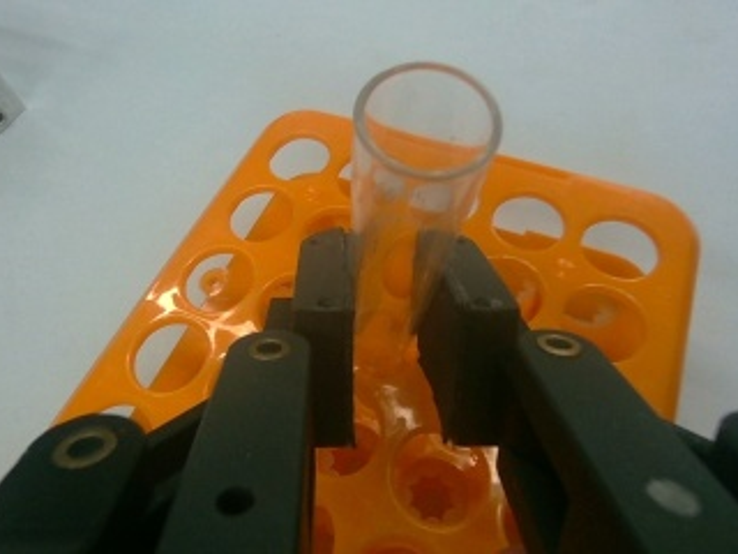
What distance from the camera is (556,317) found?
0.116 meters

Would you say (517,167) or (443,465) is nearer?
(443,465)

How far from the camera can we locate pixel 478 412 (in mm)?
80

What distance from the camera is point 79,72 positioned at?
256 mm

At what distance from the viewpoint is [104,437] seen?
0.060 metres

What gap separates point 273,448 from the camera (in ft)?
0.181

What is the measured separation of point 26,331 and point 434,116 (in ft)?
0.585

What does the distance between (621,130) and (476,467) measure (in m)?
0.165

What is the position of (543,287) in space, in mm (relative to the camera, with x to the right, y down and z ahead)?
(41, 2, 120)

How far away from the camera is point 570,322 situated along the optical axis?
0.117 meters

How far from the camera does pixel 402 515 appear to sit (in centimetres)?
9.7

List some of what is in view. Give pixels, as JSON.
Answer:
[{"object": "clear glass test tube", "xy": [418, 188]}]

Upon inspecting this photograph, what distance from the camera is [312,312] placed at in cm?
7.8

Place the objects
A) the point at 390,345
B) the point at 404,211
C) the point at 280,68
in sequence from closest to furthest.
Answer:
the point at 404,211 → the point at 390,345 → the point at 280,68

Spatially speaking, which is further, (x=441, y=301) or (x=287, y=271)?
(x=287, y=271)

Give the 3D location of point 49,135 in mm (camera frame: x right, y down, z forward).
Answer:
(-154, -68, 234)

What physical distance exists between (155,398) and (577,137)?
7.26 inches

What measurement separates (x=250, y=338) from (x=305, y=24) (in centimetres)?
23.5
